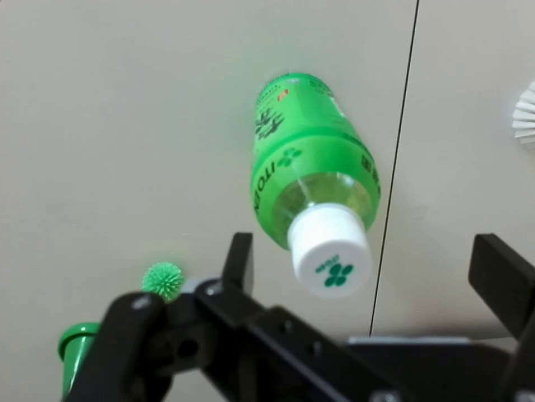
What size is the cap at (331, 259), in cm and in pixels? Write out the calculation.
True size ≈ 3.7 cm
Edge pixels: (318, 204), (340, 296)
Apparent size = sqrt((340 - 318)^2 + (296 - 204)^2) = 95 px
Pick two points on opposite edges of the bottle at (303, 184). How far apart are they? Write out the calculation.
True size ≈ 6.1 cm
Edge pixels: (250, 180), (380, 190)
Apparent size = sqrt((380 - 250)^2 + (190 - 180)^2) = 130 px
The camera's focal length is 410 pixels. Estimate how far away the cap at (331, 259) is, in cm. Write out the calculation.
Depth = focal length * true size / apparent size = 410 * 3.7 / 95 = 16.0 cm
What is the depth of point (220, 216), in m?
0.38
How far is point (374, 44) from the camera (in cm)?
31.4
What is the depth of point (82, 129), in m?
0.34
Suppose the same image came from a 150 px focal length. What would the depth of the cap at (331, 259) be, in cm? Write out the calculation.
Depth = focal length * true size / apparent size = 150 * 3.7 / 95 = 5.8 cm
